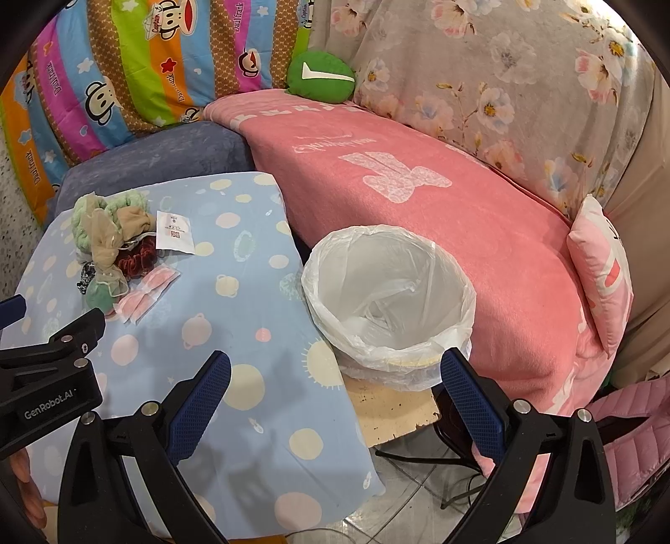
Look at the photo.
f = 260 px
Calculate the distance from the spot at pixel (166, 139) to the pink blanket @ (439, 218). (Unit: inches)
39.1

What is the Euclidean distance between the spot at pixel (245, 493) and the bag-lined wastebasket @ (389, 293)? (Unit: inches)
17.3

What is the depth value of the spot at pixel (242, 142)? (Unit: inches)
30.0

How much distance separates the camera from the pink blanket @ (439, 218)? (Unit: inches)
19.2

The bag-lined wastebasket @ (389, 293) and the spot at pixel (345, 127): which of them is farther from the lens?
spot at pixel (345, 127)

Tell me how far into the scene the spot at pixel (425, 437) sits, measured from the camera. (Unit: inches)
35.0

